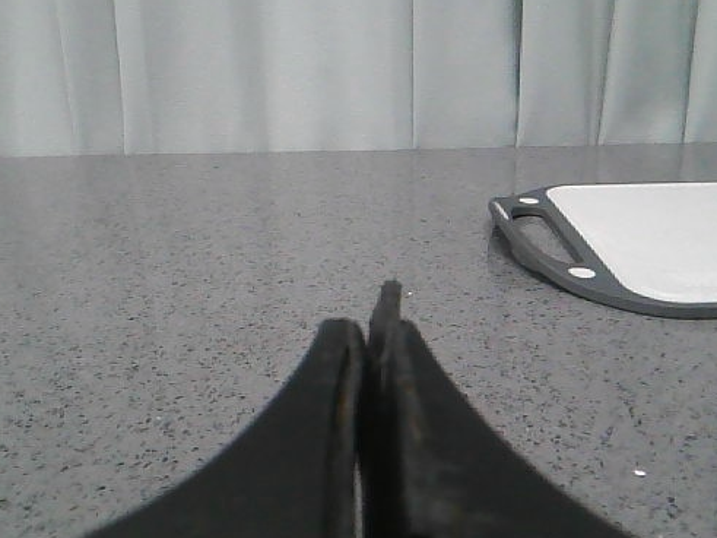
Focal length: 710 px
<question>From where this photo was taken, how far away is point x=543, y=48? In millimetres, please. Number only.</question>
<answer>743</answer>
<question>Looking at this photo, is point x=98, y=475 or point x=405, y=491 farther from where the picture was taken?</question>
<answer>point x=98, y=475</answer>
<question>Point x=548, y=282 is it farther from camera than point x=281, y=34? Write 1 for yes and 0 for no.</question>
<answer>0</answer>
<question>Give an estimate of the distance between point x=523, y=222 and point x=405, y=491. In millimetres, please. Number only.</question>
<answer>481</answer>
<question>Which is at a greater distance from the camera, point x=523, y=222 or point x=460, y=163?</question>
<answer>point x=460, y=163</answer>
